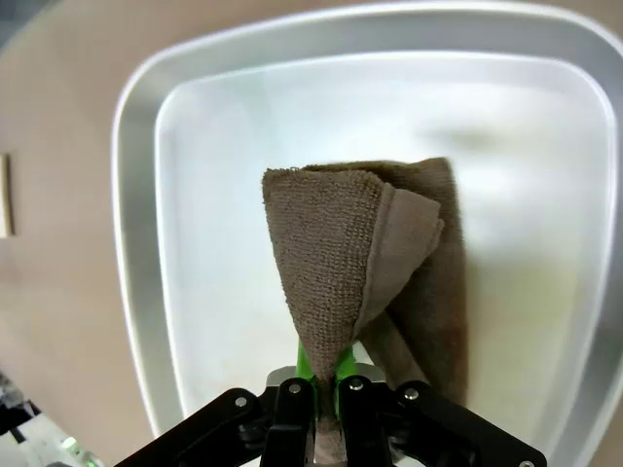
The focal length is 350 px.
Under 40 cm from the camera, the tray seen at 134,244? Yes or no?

yes

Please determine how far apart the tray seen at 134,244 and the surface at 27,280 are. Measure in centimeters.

About 28.0 cm, straight-line.

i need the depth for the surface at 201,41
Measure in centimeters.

That's 16.4 cm.

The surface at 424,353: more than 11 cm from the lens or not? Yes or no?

yes

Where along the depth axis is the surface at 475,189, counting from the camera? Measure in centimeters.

About 15.0 cm from the camera.

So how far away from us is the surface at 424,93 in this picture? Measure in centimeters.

Roughly 15.0 cm.

